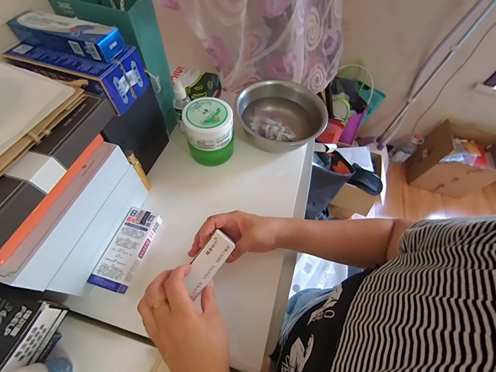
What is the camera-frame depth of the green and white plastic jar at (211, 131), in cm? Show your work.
Edge pixels: (208, 97), (208, 166)
Real size across the view ≈ 14.5 cm
Apparent size = 166 - 97 = 69 px
Focal length ≈ 230 px
Depth = focal length · real size / apparent size = 230 · 14.5 / 69 = 48.3 cm
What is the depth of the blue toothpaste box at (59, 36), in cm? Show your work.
Edge pixels: (7, 22), (124, 48)
Real size across the view ≈ 16.2 cm
Apparent size = √((124 - 7)² + (48 - 22)²) = 120 px
Depth = focal length · real size / apparent size = 230 · 16.2 / 120 = 31.1 cm
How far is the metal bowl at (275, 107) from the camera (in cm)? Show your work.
Edge pixels: (235, 117), (328, 117)
Real size across the view ≈ 22.0 cm
Apparent size = 328 - 235 = 93 px
Depth = focal length · real size / apparent size = 230 · 22.0 / 93 = 54.4 cm
